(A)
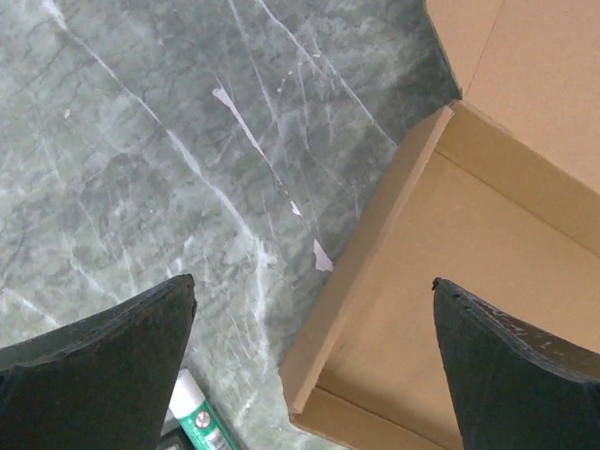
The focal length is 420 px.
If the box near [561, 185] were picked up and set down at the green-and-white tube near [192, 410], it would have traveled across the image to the left.
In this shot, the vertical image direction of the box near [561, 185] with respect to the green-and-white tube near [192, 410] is up.
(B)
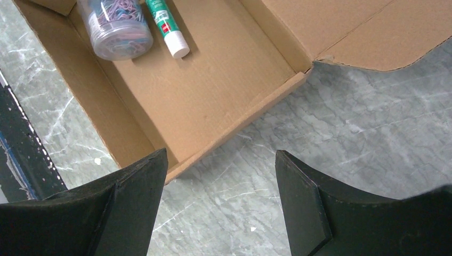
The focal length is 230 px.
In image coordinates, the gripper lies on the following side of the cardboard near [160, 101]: right.
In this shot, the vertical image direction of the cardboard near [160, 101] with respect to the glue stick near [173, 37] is down.
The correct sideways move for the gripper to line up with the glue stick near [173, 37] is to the left.
